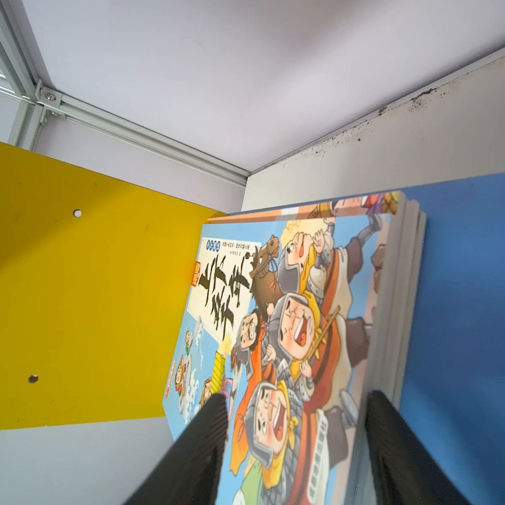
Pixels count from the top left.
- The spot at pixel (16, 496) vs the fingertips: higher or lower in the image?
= Lower
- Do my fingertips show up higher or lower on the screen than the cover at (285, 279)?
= Lower
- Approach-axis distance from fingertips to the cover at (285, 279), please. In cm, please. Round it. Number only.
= 6
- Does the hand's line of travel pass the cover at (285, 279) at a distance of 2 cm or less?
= Yes
